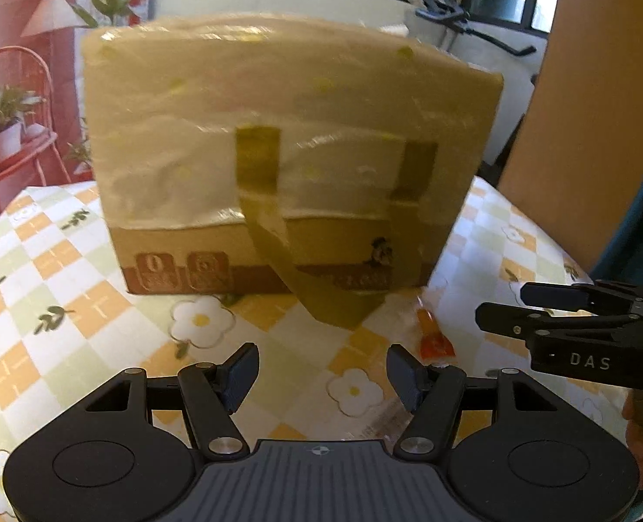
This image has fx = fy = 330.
The point at [82, 166] farther than the point at [412, 130] by?
A) 14.4 cm
B) 6.6 cm
C) 69.2 cm
D) 31.6 cm
C

Camera-to-point at [330, 115] range?
A) 33.4 cm
B) 18.5 cm
B

What's nearer the camera in this picture, the point at [543, 90] or the point at [437, 340]?
A) the point at [543, 90]
B) the point at [437, 340]
B

The point at [271, 299] is how far from the camera?
A) 28.4 cm
B) 57.6 cm
A

Tell me the distance from the viewpoint to the point at [343, 467].
A) 5.3 cm
B) 11.2 cm
A

What's the distance between the point at [343, 467] and the point at [412, 130]?
A) 10.3 cm
B) 20.4 cm
B

